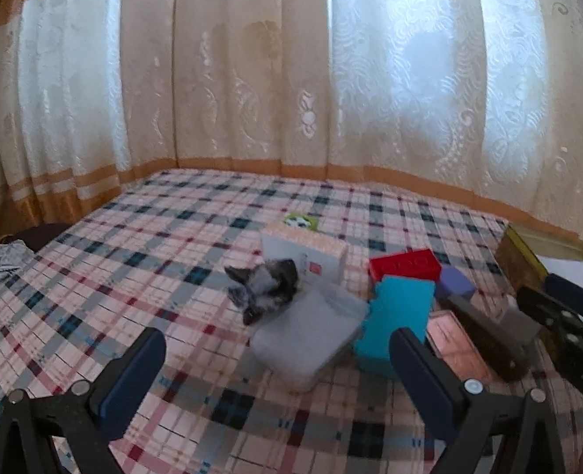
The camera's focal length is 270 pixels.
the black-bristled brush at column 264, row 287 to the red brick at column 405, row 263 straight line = 141 millimeters.
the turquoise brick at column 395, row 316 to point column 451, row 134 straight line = 369 millimeters.
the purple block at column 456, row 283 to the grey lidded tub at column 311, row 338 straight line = 155 millimeters.
